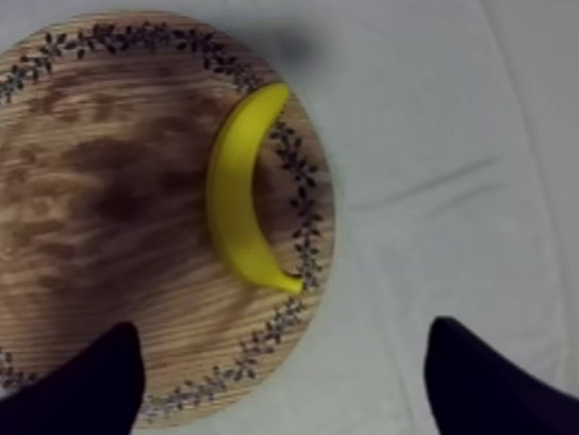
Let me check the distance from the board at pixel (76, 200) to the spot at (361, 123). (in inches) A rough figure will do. It comes to 9 in.
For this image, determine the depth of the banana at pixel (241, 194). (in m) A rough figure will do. Depth: 0.33 m.
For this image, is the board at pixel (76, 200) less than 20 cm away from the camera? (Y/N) N
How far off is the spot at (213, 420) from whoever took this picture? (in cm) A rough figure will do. Somewhere near 37 cm.
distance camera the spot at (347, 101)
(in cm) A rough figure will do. Roughly 38 cm.
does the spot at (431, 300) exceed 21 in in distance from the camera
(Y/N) N
